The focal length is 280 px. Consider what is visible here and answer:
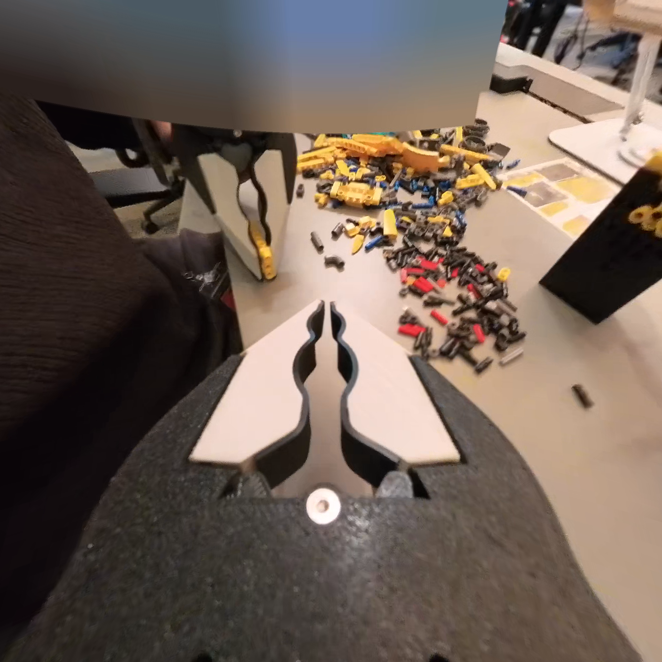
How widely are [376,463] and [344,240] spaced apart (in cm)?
25.8

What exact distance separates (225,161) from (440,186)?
0.25 meters

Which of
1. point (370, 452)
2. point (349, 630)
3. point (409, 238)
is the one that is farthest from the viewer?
point (409, 238)

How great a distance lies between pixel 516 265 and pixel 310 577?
309 mm

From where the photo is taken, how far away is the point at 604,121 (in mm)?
430

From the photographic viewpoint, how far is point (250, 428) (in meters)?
0.07

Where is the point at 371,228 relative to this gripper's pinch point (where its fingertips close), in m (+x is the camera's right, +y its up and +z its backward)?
(0.044, 0.097, -0.148)

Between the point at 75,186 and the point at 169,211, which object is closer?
the point at 75,186

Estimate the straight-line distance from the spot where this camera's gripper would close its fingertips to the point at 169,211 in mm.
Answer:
1706

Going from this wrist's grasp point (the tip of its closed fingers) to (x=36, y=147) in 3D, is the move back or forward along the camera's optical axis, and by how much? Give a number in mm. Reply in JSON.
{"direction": "forward", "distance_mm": 24}

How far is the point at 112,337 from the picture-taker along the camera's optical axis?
7.73 inches

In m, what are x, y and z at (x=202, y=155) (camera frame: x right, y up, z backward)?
(-0.096, 0.131, -0.206)

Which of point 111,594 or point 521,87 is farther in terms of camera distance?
point 521,87

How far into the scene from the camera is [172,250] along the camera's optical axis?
1.082ft

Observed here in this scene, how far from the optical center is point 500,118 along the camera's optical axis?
45.2 centimetres

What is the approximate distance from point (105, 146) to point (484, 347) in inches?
18.31

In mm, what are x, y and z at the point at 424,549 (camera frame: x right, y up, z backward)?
(16, -37, -47)

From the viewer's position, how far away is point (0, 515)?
169 mm

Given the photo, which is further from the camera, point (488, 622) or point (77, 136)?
point (77, 136)

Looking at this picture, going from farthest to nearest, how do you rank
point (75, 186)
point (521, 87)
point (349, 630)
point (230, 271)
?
point (521, 87)
point (230, 271)
point (75, 186)
point (349, 630)

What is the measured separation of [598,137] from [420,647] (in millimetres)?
621

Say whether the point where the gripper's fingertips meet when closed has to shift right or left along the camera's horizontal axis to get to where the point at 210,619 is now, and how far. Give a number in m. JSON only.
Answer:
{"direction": "left", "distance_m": 0.017}

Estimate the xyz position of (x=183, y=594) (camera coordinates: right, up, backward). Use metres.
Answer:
(-0.022, -0.040, -0.042)

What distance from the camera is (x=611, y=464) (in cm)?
17.2

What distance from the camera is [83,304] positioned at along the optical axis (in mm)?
179

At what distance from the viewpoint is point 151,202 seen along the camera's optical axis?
1.51m

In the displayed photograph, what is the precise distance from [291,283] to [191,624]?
0.24 meters
